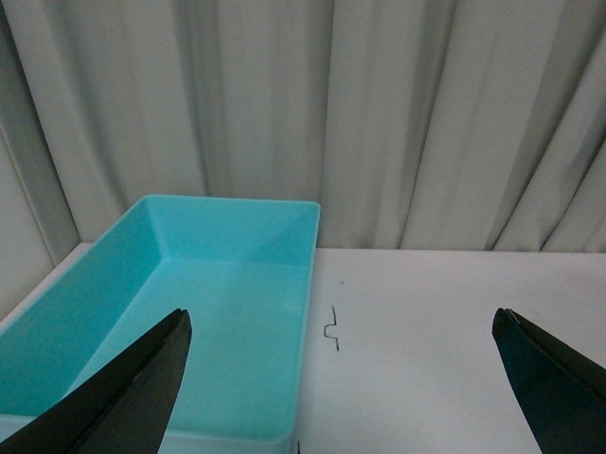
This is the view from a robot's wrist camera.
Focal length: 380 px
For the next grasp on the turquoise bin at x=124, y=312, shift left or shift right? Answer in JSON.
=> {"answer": "left"}
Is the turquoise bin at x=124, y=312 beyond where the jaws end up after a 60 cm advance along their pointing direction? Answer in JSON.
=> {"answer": false}
